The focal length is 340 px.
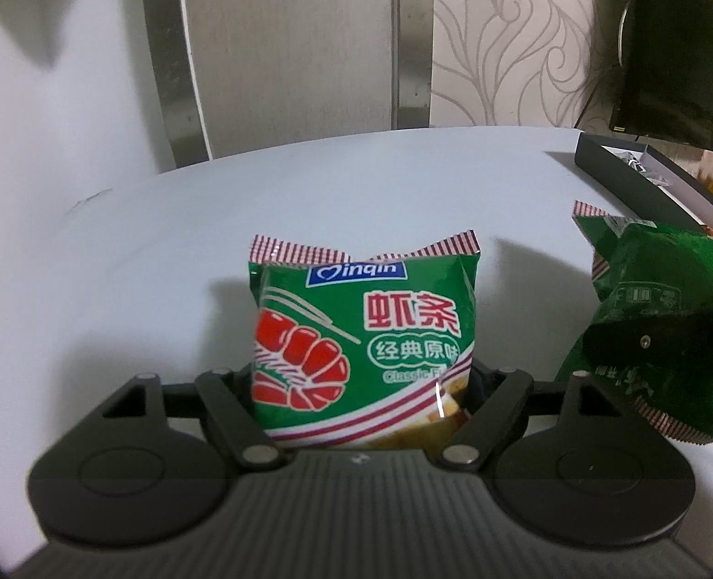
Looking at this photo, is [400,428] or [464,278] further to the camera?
[464,278]

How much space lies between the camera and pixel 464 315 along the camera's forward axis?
108 millimetres

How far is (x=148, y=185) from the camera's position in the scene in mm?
339

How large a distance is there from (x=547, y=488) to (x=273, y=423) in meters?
0.069

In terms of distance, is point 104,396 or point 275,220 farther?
point 275,220

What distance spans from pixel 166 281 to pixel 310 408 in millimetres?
187

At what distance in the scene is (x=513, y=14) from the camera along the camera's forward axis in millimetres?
409

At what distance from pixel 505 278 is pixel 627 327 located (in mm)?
100

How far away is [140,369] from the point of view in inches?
6.59

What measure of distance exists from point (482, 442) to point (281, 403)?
0.053 meters

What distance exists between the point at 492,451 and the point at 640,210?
361mm

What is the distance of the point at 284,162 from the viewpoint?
34.6 centimetres

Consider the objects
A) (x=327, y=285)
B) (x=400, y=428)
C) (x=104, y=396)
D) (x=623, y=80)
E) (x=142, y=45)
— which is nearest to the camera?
(x=400, y=428)

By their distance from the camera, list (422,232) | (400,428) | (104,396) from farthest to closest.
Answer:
(422,232)
(104,396)
(400,428)

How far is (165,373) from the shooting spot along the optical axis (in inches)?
6.57

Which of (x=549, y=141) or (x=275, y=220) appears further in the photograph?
(x=549, y=141)

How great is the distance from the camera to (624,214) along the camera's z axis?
0.272m

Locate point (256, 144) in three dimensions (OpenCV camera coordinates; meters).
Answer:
(-0.148, -0.211, 0.455)

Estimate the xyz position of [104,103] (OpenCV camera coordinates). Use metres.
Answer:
(-0.393, -0.281, 0.361)

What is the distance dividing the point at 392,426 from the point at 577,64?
794 mm

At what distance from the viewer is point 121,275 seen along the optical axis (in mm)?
227

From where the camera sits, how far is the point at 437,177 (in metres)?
0.311

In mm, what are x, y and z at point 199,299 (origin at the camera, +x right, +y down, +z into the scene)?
(-102, 7, 207)
